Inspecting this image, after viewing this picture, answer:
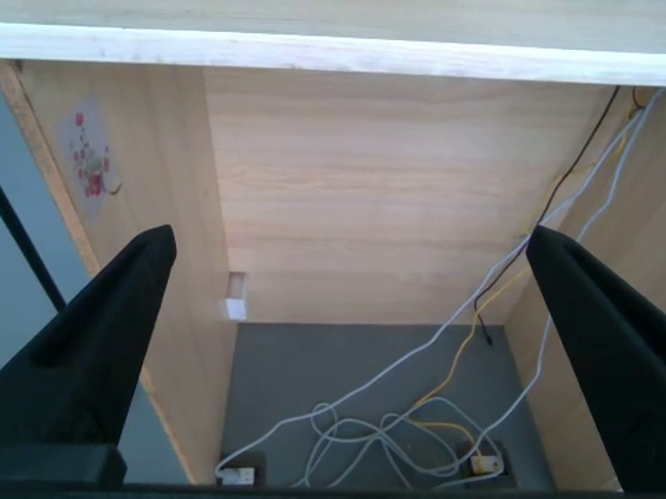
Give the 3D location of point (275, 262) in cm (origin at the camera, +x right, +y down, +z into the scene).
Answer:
(-13.1, 3.2, 109.1)

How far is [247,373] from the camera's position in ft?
3.79

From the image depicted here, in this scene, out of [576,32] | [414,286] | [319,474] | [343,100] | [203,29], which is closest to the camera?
[203,29]

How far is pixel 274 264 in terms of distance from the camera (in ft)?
3.58

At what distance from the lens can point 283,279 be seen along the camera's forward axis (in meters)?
1.13

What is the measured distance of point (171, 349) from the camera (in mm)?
605

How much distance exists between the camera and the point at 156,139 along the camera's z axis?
0.53 m

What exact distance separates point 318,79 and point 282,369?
0.70 metres

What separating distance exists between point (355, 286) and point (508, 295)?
15.17 inches

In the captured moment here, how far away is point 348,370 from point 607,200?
26.48 inches

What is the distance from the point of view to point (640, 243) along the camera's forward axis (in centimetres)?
83.1

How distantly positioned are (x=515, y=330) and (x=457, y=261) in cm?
27.9

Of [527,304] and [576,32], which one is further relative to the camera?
[527,304]

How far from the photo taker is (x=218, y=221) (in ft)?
3.05

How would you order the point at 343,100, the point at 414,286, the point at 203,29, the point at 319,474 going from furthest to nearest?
the point at 414,286 → the point at 319,474 → the point at 343,100 → the point at 203,29

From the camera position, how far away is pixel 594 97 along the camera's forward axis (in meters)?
0.83

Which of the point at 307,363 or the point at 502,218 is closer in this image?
the point at 502,218

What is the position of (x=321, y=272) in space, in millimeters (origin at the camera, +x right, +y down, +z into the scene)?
(-27, 55, 1119)

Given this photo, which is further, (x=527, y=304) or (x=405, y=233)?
(x=527, y=304)

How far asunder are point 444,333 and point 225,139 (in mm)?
769

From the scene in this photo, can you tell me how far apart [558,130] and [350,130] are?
1.235 ft

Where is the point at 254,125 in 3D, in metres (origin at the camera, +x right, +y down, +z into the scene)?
(-0.137, -0.217, 0.837)

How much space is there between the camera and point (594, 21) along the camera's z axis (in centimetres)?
28.3
